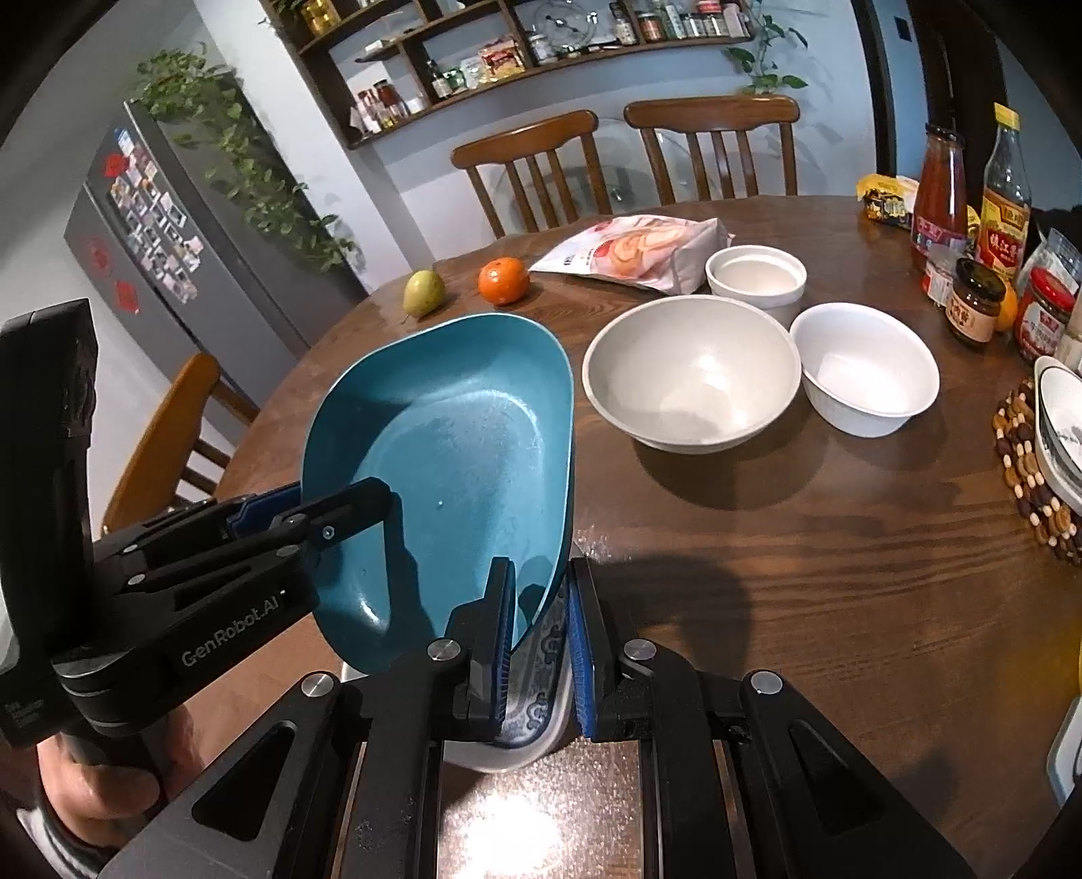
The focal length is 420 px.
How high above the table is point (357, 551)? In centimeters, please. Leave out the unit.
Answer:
11.0
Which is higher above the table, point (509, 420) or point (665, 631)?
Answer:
point (509, 420)
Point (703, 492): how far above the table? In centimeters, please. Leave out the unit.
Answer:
0.0
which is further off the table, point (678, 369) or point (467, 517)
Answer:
point (467, 517)
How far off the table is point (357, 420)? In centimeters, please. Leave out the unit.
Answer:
13.7
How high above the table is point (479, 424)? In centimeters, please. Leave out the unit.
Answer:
12.4
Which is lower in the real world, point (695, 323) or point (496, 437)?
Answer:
point (695, 323)
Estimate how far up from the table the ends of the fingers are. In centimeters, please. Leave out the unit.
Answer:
11.4
